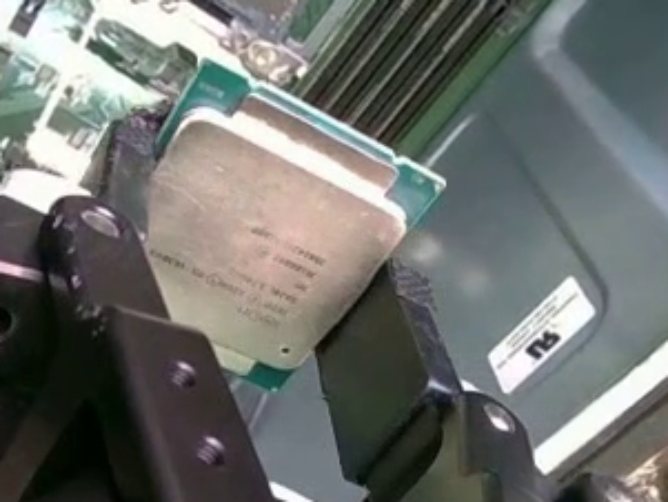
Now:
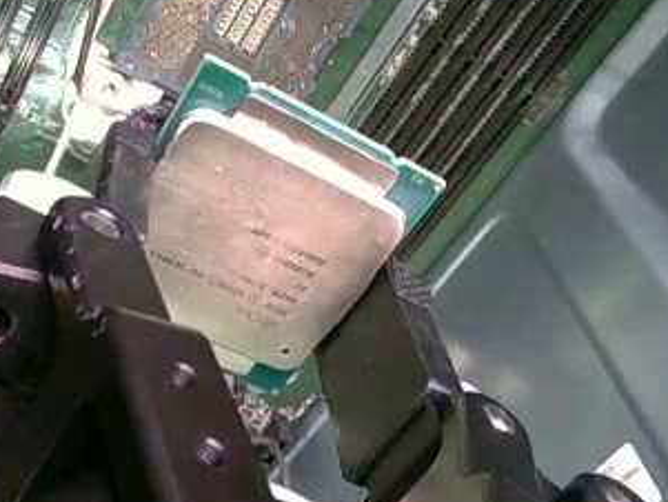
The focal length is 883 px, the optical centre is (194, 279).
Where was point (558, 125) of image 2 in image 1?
[527, 38]
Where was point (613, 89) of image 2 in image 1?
[576, 6]
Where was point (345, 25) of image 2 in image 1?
out of view
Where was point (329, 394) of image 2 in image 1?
on the gripper
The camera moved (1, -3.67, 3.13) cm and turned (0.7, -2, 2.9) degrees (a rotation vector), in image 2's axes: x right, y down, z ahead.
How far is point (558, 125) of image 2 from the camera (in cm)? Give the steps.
Match in image 1: (527, 38)
Lens distortion: small
Without the rotation = (527, 38) rotated by (-0.7, 2, -2.9) degrees = (549, 29)
Parallax in y = 29 - 125 = -96 px
Pixels from centre = 29 - 279 = -250 px
Depth = (focal length × move down - pixels from centre × move ahead) / parallax = (883 × (-3.67) - (-250) × 3.13) / (-96) = (-3240.61 - (-782.5)) / (-96) = -2458.11 / (-96) = 25.6 cm
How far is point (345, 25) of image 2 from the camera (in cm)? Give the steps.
Match in image 1: out of view, so can't triangulate
Depth by eye ≈ 23.2 cm
